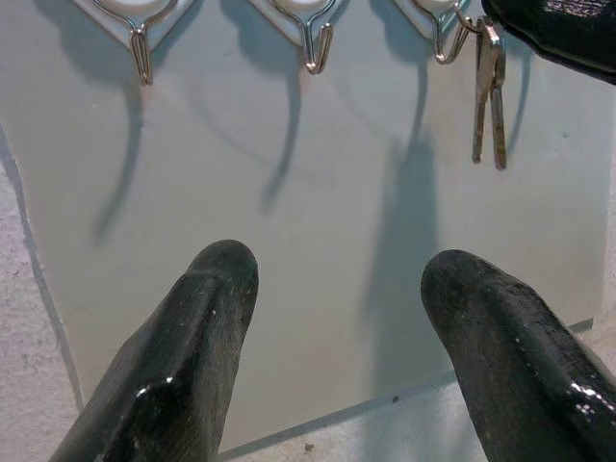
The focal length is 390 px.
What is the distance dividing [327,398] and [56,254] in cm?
13.9

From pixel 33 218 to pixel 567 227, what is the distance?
26.8cm

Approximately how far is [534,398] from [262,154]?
12.8 centimetres

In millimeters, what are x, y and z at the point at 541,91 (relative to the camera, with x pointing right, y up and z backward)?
(121, 72, -204)

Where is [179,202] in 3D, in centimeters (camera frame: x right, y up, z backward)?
(-5.1, 1.1, -15.3)

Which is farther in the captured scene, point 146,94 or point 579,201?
point 579,201

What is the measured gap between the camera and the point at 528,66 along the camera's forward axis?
0.649 ft

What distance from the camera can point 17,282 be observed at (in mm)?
142

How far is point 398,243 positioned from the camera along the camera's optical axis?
192 mm

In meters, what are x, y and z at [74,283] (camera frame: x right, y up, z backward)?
(-0.090, -0.020, -0.148)

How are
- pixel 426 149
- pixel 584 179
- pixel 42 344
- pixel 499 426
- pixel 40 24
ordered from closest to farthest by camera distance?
pixel 499 426
pixel 40 24
pixel 42 344
pixel 426 149
pixel 584 179

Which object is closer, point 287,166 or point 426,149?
point 287,166

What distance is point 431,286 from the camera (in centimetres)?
9.8

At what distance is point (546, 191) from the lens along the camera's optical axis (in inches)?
8.62

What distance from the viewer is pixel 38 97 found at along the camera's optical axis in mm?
131

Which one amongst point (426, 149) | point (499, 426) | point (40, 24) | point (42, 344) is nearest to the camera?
point (499, 426)

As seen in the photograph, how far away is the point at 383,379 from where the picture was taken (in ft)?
0.69

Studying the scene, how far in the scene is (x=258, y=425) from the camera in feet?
0.62

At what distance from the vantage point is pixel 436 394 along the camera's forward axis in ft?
0.74

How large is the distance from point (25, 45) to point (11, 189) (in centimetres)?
4.8

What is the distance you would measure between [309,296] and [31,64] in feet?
0.45

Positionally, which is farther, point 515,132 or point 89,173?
point 515,132

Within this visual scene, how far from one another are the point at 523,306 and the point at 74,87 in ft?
0.49
